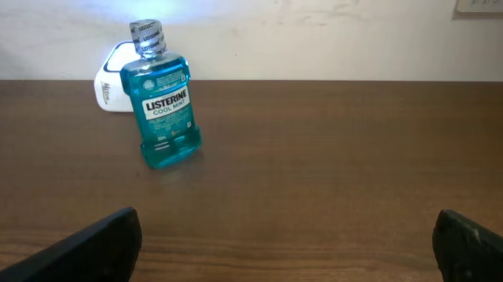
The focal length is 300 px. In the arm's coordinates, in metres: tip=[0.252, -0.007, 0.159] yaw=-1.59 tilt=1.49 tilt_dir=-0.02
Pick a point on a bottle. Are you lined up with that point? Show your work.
Bottle: pixel (154, 76)
Where the gripper would land if lowered vertically: below the image
Gap right in the image ≈ -0.145 m
Gap up in the image ≈ 0.242 m
Image right, in the arm's axes = (cos(yaw), sin(yaw)) = (cos(-1.59), sin(-1.59)) = (-0.019, -1.000)
Image up, in the arm's axes = (-sin(yaw), cos(yaw)) = (1.000, -0.019)
Move = gap right × image right + gap up × image up = -0.145 × (-0.019, -1.000) + 0.242 × (1.000, -0.019) = (0.245, 0.140) m
Goal = tip + move = (0.252, -0.007) + (0.245, 0.140) = (0.497, 0.133) m
Length of the move = √(0.245² + 0.140²) = 0.282 m
Lined up (within 0.02 m)? 0.282 ≥ 0.02, so no
